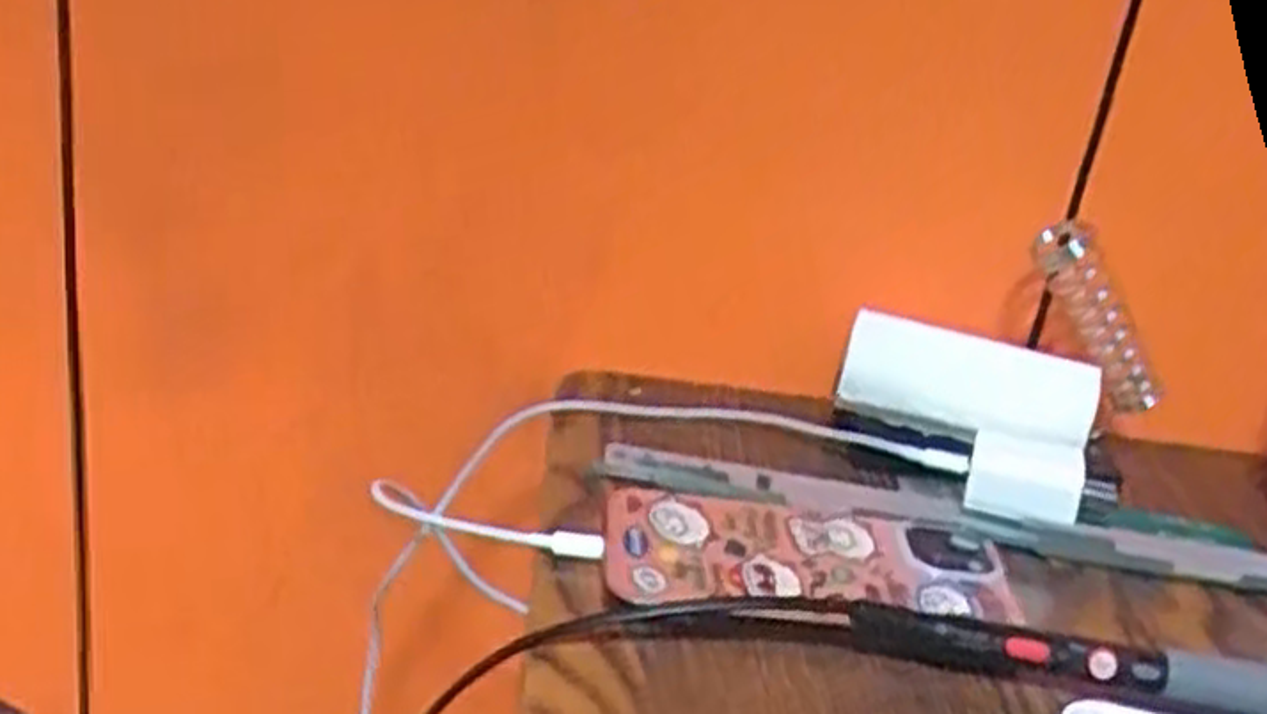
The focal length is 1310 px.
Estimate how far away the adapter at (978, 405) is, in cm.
52.0
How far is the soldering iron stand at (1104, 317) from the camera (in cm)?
53.9
